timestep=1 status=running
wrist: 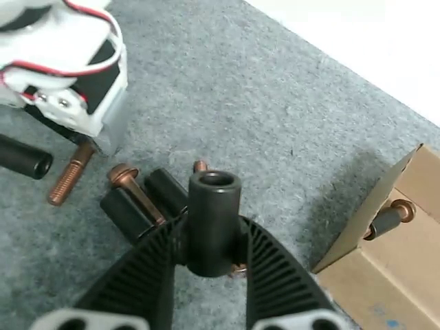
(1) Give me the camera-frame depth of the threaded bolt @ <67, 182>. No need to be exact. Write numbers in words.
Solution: nineteen centimetres
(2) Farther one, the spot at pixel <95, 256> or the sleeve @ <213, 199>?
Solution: the spot at pixel <95, 256>
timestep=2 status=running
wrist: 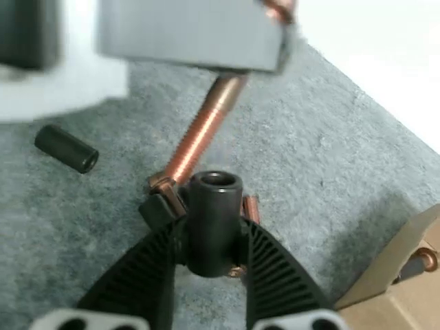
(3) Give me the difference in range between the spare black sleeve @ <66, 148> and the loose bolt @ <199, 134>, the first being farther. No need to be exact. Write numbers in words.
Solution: nine centimetres
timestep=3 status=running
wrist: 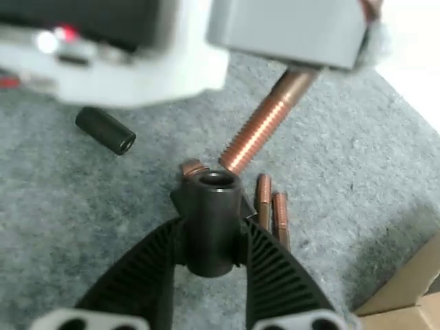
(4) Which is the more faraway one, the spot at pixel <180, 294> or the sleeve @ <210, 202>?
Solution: the spot at pixel <180, 294>
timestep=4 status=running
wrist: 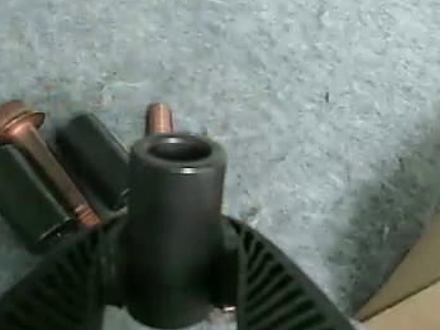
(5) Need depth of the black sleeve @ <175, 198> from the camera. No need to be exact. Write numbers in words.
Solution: eleven centimetres
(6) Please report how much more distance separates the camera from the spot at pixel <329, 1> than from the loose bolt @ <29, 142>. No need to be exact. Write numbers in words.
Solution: thirteen centimetres
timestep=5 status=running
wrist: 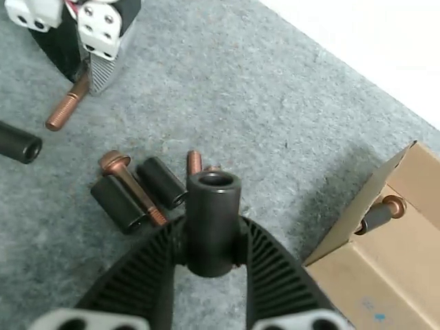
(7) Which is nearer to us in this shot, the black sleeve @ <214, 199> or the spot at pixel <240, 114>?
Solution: the black sleeve @ <214, 199>
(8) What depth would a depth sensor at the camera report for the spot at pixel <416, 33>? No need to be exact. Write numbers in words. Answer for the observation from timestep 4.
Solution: thirty-four centimetres
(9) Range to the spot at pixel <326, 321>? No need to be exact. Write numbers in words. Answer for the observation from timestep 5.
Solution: seven centimetres
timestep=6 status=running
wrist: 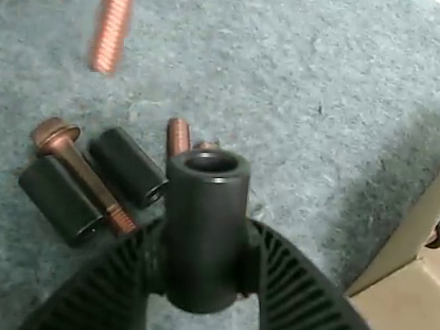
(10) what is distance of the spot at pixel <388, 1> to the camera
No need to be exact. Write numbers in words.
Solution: thirty-seven centimetres
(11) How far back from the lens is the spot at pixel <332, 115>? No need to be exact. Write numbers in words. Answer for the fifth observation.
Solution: thirty-three centimetres
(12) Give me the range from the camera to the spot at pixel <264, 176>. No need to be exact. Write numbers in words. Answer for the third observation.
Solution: twenty-three centimetres
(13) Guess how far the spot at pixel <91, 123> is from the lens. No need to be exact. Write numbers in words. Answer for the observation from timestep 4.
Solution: twenty centimetres
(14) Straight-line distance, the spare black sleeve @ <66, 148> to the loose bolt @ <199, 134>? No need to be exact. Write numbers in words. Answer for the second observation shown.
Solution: thirteen centimetres
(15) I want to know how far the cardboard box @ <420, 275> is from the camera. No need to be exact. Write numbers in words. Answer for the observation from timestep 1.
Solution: twenty-four centimetres
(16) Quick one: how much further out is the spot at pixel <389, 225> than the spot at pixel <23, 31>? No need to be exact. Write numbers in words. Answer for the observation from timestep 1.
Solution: eleven centimetres
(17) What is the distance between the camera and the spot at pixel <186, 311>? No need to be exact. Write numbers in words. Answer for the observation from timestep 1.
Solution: seventeen centimetres
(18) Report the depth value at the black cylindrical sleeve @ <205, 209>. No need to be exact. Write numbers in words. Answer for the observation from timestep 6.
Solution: eleven centimetres
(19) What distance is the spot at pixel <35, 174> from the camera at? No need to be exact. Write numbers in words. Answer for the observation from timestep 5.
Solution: eighteen centimetres
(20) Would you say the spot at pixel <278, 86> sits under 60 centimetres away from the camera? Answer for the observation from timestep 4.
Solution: yes
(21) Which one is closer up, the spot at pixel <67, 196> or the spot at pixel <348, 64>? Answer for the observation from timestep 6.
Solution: the spot at pixel <67, 196>
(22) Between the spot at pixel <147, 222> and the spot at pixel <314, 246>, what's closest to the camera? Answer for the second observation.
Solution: the spot at pixel <147, 222>
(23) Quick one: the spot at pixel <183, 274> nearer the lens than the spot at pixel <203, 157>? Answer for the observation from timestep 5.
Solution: yes
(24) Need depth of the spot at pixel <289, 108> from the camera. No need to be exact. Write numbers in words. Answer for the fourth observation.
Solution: twenty-six centimetres
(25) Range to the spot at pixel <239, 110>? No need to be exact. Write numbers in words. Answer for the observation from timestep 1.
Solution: twenty-nine centimetres
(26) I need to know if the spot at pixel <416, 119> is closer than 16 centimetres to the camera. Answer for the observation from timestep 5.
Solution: no
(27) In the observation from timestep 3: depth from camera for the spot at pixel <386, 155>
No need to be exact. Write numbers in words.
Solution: thirty-two centimetres
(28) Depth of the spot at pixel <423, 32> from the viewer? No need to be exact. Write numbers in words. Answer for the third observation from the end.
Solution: thirty-four centimetres
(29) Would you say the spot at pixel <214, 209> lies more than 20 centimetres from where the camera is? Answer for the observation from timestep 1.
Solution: no
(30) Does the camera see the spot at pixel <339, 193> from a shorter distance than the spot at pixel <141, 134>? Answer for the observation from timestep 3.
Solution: no
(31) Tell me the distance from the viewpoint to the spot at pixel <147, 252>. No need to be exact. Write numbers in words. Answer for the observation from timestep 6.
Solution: eleven centimetres
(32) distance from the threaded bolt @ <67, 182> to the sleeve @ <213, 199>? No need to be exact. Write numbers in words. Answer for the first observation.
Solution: twelve centimetres
